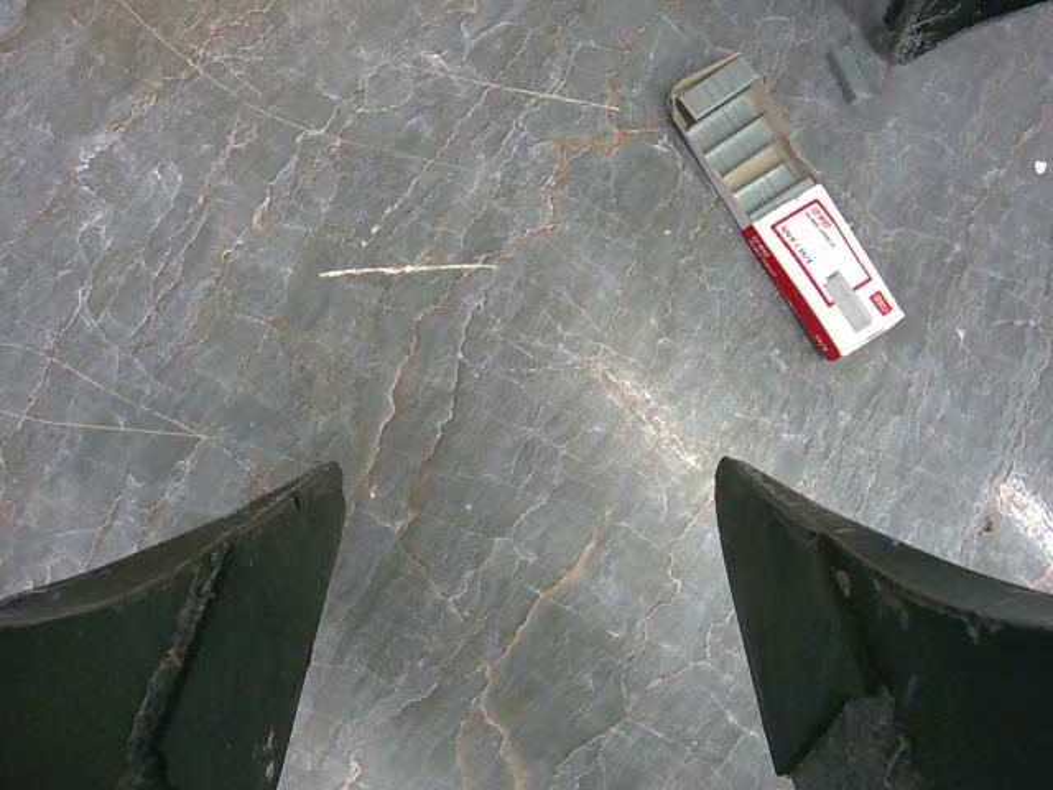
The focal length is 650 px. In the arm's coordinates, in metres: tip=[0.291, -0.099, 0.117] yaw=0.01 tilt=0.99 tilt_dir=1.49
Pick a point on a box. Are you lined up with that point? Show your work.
Box: at (726, 114)
Going straight down, the gripper lands at: (492, 476)
Error right in the picture ~ 0.103 m
Error up in the picture ~ 0.157 m
Picture right, in the arm's axes = (cos(yaw), sin(yaw)) = (cos(0.01), sin(0.01)) = (1.000, 0.010)
Picture up, in the arm's axes = (-sin(yaw), cos(yaw)) = (-0.010, 1.000)
Move = error right * picture right + error up * picture up = 0.103 * (1.000, 0.010) + 0.157 * (-0.010, 1.000) = (0.101, 0.158) m
New position = tip + move = (0.291, -0.099) + (0.101, 0.158) = (0.392, 0.059) m
Length of the move = sqrt(0.101**2 + 0.158**2) = 0.188 m
Lined up (within 0.02 m)? 0.188 >= 0.02, so no
